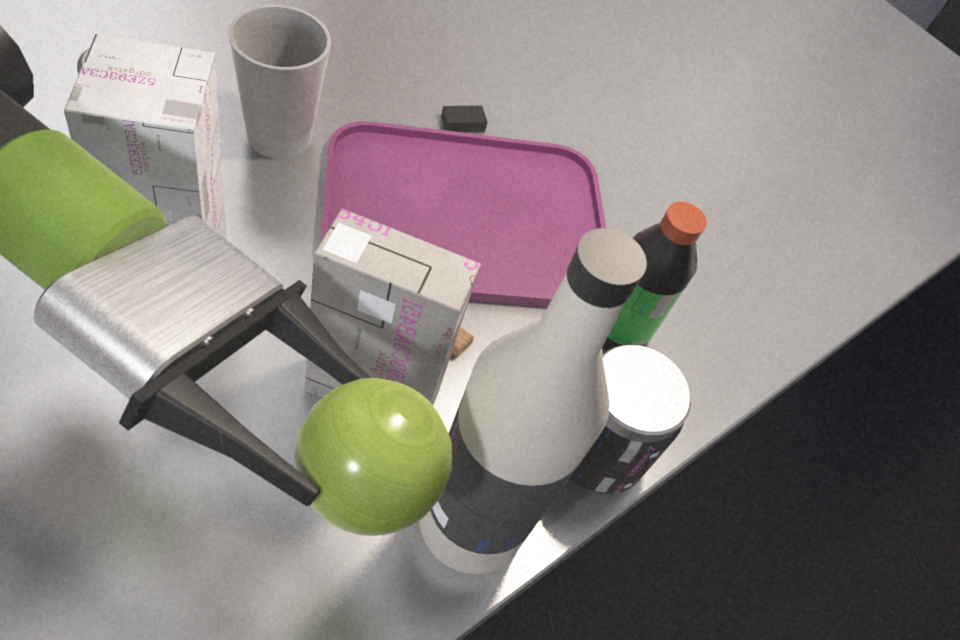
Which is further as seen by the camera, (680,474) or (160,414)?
(680,474)

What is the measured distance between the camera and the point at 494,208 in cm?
76.5

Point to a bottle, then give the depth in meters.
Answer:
[532,411], 0.412 meters

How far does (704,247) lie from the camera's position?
31.34 inches

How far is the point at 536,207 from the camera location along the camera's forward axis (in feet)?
2.548

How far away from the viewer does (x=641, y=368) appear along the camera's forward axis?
57.8 cm

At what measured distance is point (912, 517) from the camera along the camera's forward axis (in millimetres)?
1493

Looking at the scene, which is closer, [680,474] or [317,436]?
[317,436]

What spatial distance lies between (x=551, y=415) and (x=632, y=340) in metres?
0.290

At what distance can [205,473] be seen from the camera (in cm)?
57.6

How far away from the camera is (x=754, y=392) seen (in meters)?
0.711

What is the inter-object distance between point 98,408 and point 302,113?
289 millimetres

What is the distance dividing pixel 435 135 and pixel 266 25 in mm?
178

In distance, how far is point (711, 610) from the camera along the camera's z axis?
1320 mm

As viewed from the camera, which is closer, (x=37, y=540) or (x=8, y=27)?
(x=37, y=540)

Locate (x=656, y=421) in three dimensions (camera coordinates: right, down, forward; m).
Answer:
(0.116, 0.067, 0.556)

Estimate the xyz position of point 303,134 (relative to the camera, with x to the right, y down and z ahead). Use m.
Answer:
(-0.154, -0.162, 0.736)

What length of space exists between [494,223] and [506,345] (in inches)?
13.57
